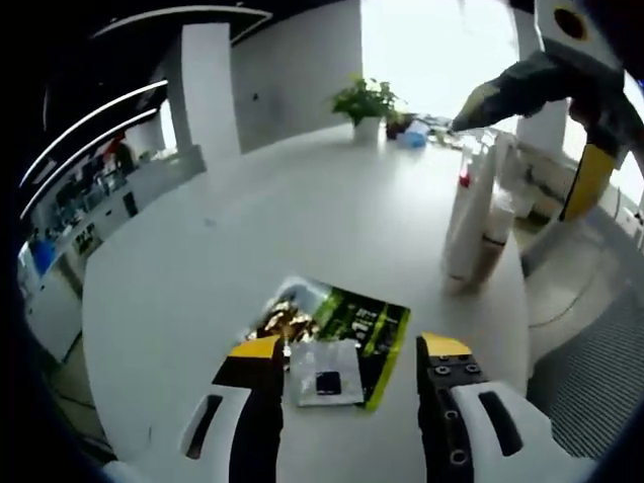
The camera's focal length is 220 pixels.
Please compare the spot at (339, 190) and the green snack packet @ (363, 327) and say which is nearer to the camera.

The green snack packet @ (363, 327) is closer.

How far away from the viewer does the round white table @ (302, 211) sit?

It's about 0.422 m away.

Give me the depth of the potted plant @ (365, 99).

0.836 m.

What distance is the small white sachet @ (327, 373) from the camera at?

I'd say 0.168 m.

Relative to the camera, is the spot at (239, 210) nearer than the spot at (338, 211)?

no

